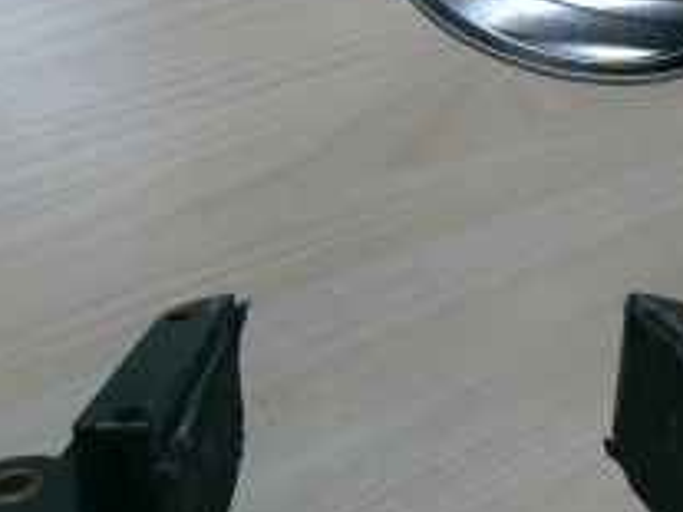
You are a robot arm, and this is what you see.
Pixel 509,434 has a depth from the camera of 17.3 centimetres.
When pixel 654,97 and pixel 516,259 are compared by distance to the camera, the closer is pixel 516,259.
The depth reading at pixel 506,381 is 18.3 centimetres.
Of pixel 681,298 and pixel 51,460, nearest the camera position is pixel 51,460.
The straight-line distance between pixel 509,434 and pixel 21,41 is 20.7 centimetres.
